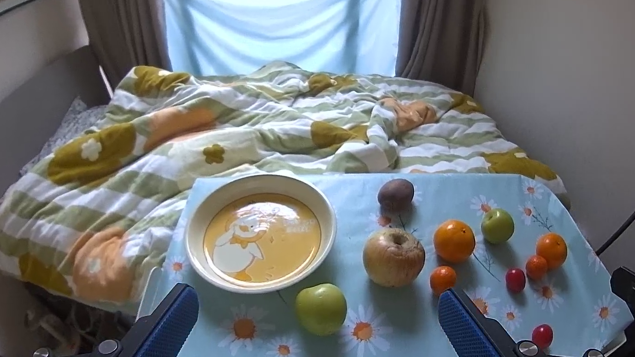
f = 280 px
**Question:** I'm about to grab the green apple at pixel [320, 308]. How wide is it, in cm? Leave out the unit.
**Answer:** 5.2

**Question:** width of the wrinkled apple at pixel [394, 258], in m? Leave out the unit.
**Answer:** 0.072

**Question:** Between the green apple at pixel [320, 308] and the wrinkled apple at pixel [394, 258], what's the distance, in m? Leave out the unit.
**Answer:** 0.095

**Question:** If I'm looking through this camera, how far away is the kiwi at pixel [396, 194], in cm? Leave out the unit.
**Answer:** 40.7

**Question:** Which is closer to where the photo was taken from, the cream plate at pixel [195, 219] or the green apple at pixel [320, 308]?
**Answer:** green apple

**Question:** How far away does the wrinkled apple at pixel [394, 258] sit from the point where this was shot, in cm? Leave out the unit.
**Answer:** 29.5

